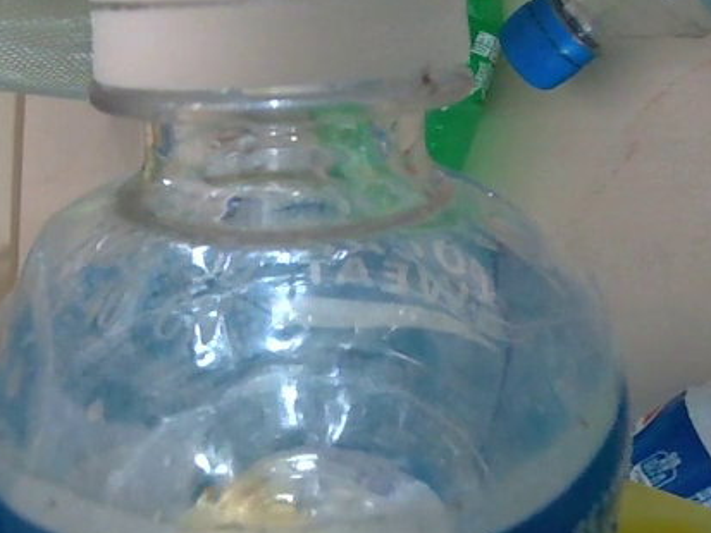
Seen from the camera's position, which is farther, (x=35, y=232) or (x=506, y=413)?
(x=35, y=232)

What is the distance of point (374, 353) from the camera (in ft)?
0.209

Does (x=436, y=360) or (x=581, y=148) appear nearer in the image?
(x=436, y=360)

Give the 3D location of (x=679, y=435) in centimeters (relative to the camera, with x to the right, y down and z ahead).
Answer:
(8.9, 4.7, 19.6)

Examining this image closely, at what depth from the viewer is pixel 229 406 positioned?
6.1cm

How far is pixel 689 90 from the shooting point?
0.785ft

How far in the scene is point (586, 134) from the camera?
262 mm

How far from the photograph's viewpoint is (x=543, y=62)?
0.765 feet

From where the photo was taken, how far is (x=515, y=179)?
0.282 meters

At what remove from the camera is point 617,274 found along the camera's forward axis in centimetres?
25.6

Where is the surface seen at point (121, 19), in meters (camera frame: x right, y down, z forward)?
(-0.024, -0.026, 0.068)

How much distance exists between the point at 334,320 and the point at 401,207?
0.053 feet

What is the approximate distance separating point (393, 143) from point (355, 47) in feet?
0.038

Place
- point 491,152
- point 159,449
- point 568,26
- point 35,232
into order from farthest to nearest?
1. point 35,232
2. point 491,152
3. point 568,26
4. point 159,449

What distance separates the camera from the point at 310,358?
0.207 ft

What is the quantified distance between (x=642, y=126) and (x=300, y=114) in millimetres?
213

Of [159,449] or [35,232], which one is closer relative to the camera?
[159,449]

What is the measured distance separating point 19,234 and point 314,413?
640 mm

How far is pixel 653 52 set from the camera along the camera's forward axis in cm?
24.6

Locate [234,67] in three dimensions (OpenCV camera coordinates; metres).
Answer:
(-0.012, -0.020, 0.066)

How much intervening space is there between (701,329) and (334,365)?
0.695 ft

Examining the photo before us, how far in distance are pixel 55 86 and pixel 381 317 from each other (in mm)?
311

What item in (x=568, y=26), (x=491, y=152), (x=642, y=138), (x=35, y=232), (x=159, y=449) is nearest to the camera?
(x=159, y=449)
